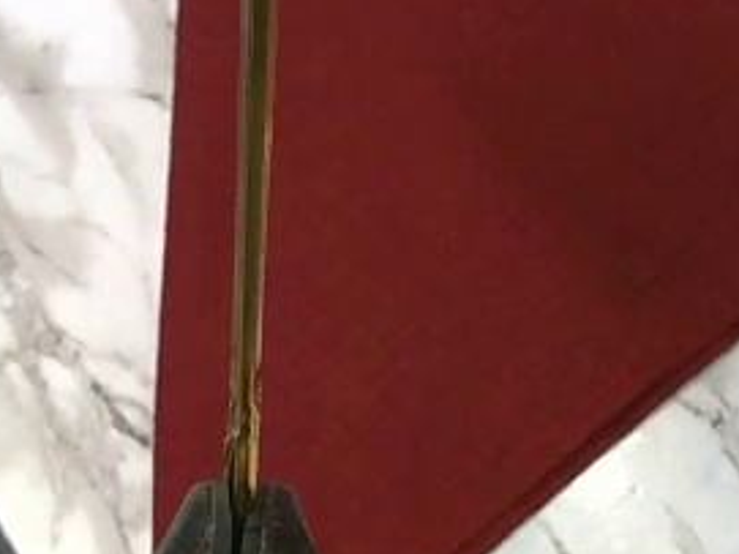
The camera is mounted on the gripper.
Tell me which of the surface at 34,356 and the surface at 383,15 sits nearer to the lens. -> The surface at 383,15 is closest.
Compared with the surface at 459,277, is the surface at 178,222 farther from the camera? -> yes
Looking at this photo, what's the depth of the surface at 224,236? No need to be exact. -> Estimated at 313 mm.
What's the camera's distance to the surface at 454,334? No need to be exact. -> I'd say 279 mm.
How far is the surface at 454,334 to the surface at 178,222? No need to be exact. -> Estimated: 95 mm.
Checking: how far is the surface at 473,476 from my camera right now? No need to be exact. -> I'd estimate 273 mm.
